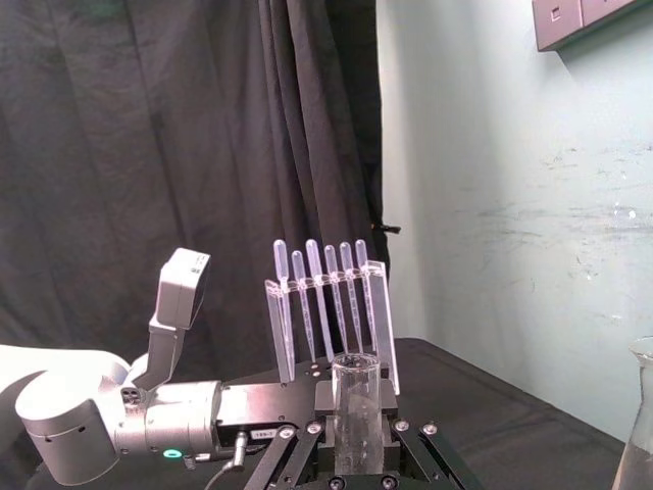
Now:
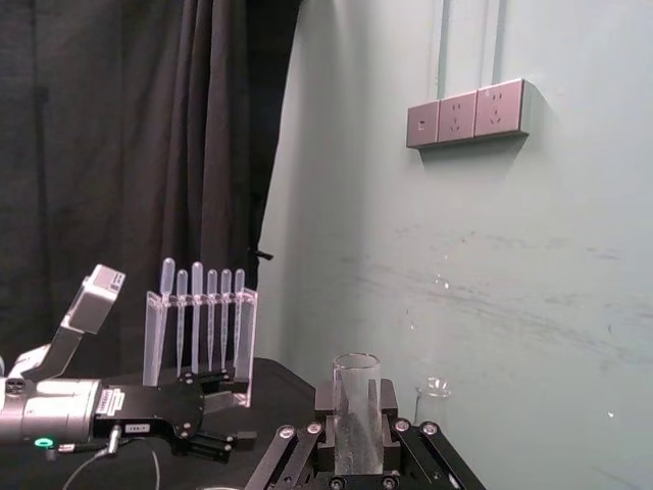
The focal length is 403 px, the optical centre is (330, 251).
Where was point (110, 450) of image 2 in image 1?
[236, 462]
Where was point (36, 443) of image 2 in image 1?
[165, 455]
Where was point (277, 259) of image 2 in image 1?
[406, 231]
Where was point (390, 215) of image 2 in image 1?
[531, 146]
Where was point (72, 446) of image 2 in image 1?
[207, 455]
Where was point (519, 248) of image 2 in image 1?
out of view
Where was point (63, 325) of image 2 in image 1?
[153, 323]
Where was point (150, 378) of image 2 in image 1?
[287, 373]
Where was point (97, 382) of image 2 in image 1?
[215, 384]
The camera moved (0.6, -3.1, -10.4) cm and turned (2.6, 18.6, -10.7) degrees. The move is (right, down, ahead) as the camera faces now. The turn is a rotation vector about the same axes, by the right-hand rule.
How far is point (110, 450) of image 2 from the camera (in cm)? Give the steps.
In image 1: (236, 462)
Lens distortion: small
With the camera's turn undone = (236, 462) rotated by (-2.6, -18.6, 10.7) degrees = (26, 485)
Shift in x = 26 - 110 = -84 px
Pixels from centre = 26 - 330 = -304 px
Depth = (focal length · move right - pixels from centre · move ahead) / shift = (403 · 0.6 - (-304) · (-10.4)) / (-84) = (241.8 - 3161.6) / (-84) = -2919.8 / (-84) = 34.8 cm
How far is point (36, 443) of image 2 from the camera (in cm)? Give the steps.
In image 1: (165, 455)
Lens distortion: small
With the camera's turn undone = (165, 455) rotated by (-2.6, -18.6, 10.7) degrees = (-78, 475)
Shift in x = -78 - 36 = -114 px
Pixels from centre = -78 - 330 = -408 px
Depth = (focal length · move right - pixels from centre · move ahead) / shift = (403 · 0.6 - (-408) · (-10.4)) / (-114) = (241.8 - 4243.2) / (-114) = -4001.4 / (-114) = 35.1 cm
